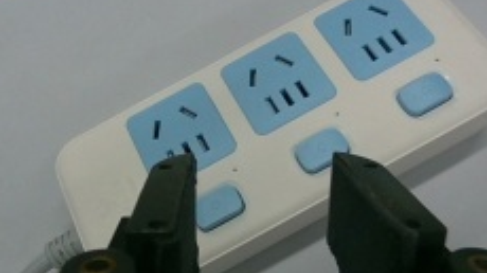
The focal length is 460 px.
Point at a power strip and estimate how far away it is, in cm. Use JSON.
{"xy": [373, 79], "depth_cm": 16.9}
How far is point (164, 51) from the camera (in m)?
0.23
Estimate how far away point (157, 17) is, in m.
0.24
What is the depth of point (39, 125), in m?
0.22
